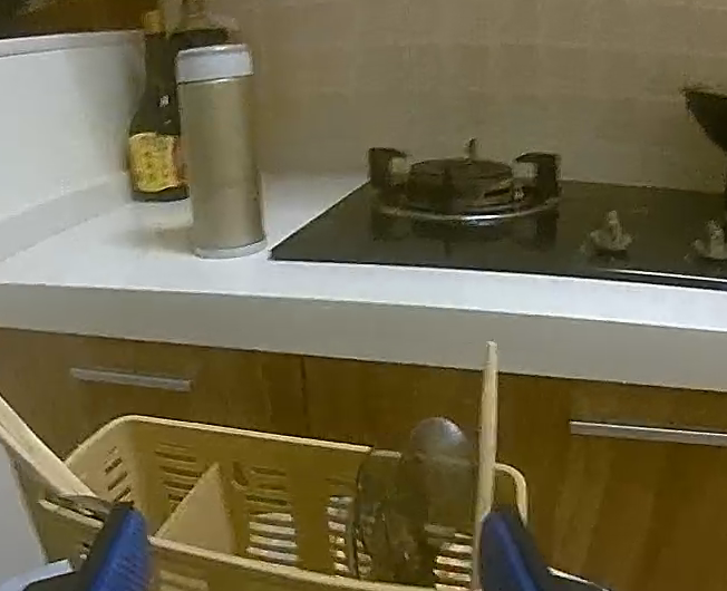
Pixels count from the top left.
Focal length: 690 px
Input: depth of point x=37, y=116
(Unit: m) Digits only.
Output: 0.768
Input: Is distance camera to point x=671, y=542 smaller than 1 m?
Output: Yes.
